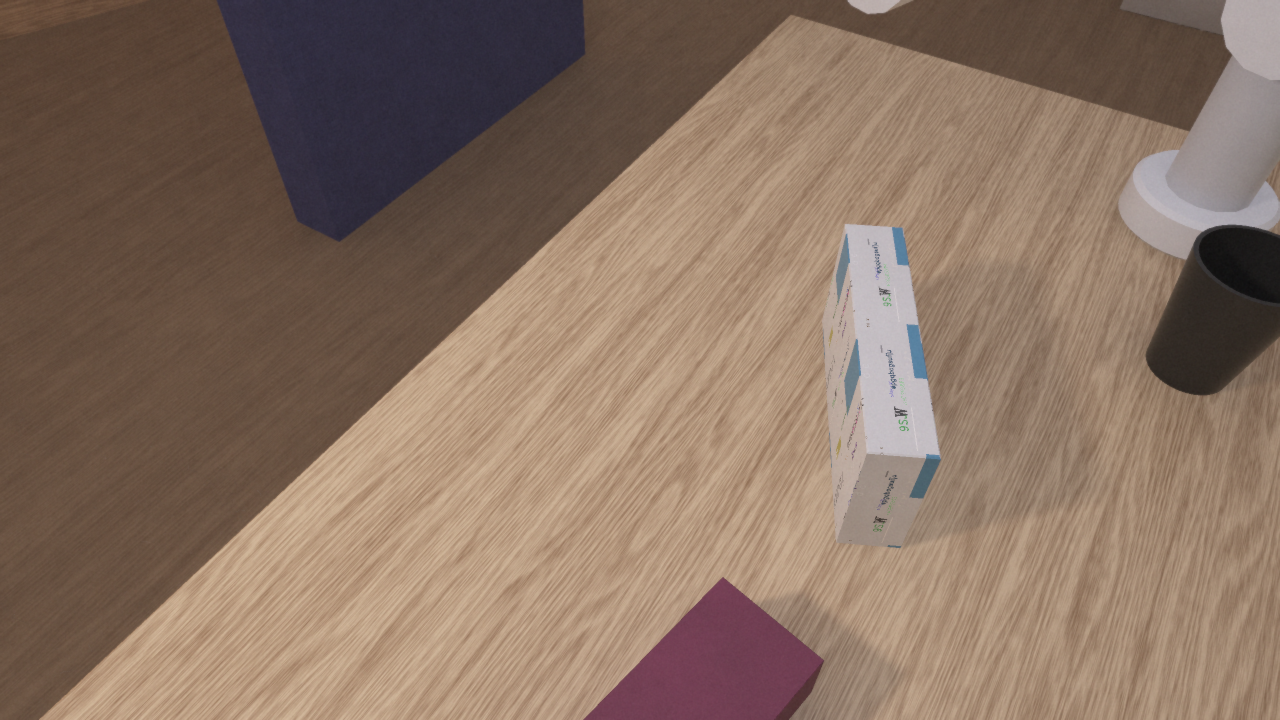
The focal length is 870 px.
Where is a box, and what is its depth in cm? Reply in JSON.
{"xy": [876, 390], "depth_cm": 45.5}
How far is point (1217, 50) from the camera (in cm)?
228.8
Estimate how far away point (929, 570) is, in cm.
48.4
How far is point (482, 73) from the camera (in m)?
1.922
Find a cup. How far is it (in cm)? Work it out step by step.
Pixel: (1216, 314)
Edge pixels: (1190, 393), (1263, 229)
Size in the image = √((1263 − 1190)² + (393 − 229)²) = 180 px
Actual size ≈ 10.9 cm
Distance from the camera = focal length × actual size ÷ size in the image = 870 × 10.9 ÷ 180 = 52.7 cm
